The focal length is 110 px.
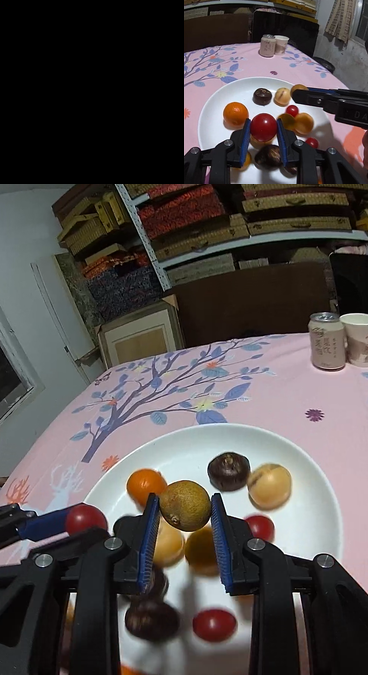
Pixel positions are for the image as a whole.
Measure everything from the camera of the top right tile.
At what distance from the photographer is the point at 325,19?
1.338 metres

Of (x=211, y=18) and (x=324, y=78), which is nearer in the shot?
(x=324, y=78)

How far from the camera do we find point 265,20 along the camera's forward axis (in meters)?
1.047

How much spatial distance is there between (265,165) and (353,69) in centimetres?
155.3

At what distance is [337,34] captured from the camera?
1.167 m

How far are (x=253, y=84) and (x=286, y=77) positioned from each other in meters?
0.141

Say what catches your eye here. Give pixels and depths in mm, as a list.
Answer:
- drink can (267, 45): 437 mm
- counter (246, 69): 366 mm
- paper cup (281, 44): 472 mm
- dark brown fruit (262, 96): 241 mm
- pale tan fruit (282, 97): 247 mm
- red tomato (263, 127): 102 mm

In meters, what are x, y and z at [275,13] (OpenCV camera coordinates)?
(0.021, -0.889, 1.039)

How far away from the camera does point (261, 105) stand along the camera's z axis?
9.87 inches

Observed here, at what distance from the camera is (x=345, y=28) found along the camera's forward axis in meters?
1.007

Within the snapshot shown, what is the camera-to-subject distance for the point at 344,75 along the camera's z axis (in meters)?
1.345

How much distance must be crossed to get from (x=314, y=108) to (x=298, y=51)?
420mm

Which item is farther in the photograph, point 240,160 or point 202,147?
point 202,147

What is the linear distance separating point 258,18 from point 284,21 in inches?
13.13

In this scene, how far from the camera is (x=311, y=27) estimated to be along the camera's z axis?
1.367 meters

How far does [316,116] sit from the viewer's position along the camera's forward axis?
0.796ft

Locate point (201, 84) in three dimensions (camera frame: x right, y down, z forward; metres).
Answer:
(-0.211, -0.024, 0.266)

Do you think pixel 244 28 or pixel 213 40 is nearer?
pixel 213 40
